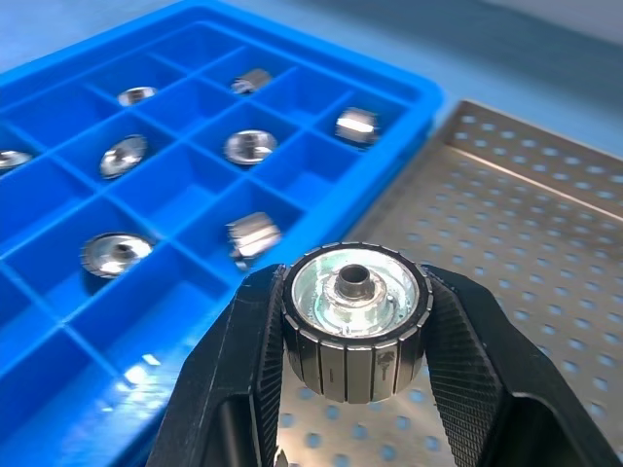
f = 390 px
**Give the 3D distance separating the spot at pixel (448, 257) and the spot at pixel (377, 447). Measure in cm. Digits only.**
12.7

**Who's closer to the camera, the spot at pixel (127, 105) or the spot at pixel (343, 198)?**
spot at pixel (343, 198)

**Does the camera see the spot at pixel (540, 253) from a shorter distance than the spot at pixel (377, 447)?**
No.

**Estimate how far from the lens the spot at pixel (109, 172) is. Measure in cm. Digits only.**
24.8

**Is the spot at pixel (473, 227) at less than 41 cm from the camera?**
Yes.

